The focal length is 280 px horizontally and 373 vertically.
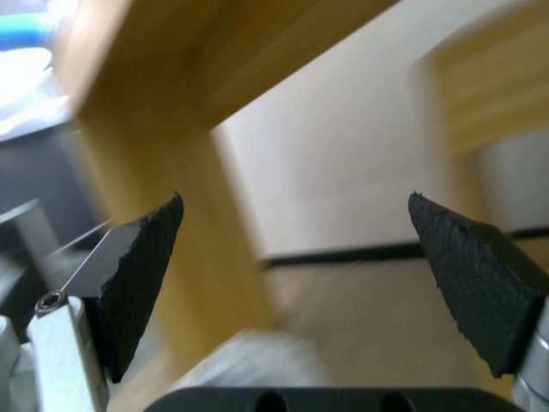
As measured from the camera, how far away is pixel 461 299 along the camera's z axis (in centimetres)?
9.3

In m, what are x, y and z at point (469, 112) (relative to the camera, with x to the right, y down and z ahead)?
(0.156, -0.056, 0.222)

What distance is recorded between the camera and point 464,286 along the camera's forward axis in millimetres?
91

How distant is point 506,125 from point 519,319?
0.191 metres

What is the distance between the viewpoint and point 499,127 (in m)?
0.213

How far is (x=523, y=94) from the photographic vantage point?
0.655ft

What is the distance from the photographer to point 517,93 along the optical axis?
20.1cm

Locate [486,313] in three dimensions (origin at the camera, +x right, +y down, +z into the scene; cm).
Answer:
(6.3, 2.4, 8.3)

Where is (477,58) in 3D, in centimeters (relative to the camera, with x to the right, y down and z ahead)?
(15.3, -8.4, 20.9)

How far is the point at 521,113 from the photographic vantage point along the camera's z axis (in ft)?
0.666

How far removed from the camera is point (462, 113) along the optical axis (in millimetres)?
225

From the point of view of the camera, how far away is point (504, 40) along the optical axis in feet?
0.648

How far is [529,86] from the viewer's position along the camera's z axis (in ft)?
0.646
